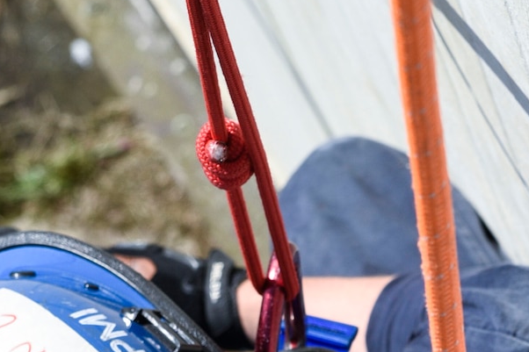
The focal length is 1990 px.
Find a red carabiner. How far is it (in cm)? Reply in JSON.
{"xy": [271, 322], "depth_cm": 116.0}
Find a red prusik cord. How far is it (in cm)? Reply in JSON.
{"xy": [217, 131], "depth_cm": 108.4}
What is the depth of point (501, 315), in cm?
120.7
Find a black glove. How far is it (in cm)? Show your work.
Position in the image: (198, 289)
Edges: (113, 243), (249, 341)
Apparent span = sqrt((249 - 113)^2 + (341 - 243)^2) = 168 px
Real span ≈ 12.7 cm
Depth = focal length * real span / apparent span = 1990 * 12.7 / 168 = 150.4 cm
